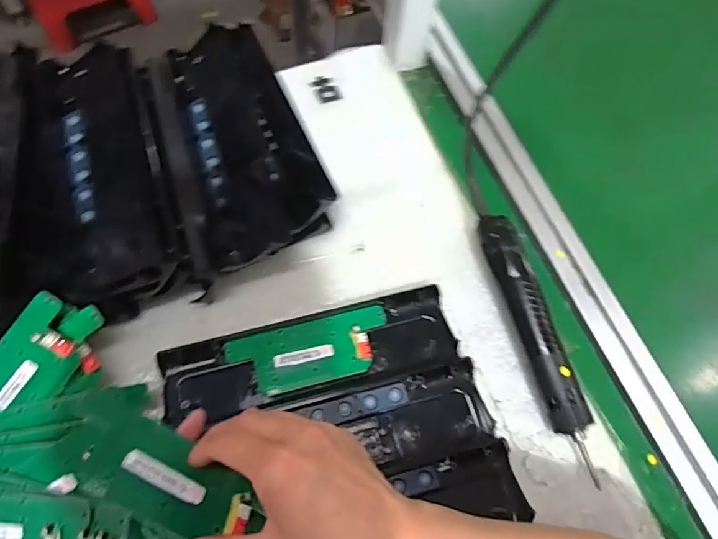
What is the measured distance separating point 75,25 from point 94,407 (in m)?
1.733

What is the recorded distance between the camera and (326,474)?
0.246m

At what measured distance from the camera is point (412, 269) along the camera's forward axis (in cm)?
47.7

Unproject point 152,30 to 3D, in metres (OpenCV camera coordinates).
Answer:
(-0.722, -0.838, 1.715)

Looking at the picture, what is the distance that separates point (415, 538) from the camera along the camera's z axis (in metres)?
0.245

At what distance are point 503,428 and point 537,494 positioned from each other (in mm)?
55

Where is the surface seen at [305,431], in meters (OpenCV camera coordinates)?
(-0.029, 0.089, 0.269)

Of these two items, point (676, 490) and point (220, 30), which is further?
point (220, 30)

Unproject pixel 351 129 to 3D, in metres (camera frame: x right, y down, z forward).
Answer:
(-0.009, -0.155, 0.542)

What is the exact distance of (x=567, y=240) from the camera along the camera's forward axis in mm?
506

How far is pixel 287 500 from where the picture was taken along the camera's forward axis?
23.8 centimetres

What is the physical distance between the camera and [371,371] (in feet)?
1.374

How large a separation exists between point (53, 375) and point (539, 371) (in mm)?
387

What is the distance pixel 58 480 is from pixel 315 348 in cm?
21.0

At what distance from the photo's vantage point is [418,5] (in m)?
0.515

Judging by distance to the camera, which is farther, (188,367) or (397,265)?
(397,265)

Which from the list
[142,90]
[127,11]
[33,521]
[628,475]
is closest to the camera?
[33,521]

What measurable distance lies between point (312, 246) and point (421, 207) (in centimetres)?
11.9

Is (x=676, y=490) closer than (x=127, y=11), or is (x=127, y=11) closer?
(x=676, y=490)

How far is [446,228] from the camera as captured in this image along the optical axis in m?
0.488

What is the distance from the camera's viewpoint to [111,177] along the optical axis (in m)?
0.411

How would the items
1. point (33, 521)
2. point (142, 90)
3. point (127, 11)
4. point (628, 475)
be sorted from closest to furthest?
point (33, 521) → point (628, 475) → point (142, 90) → point (127, 11)

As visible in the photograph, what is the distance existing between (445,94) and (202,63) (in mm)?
281
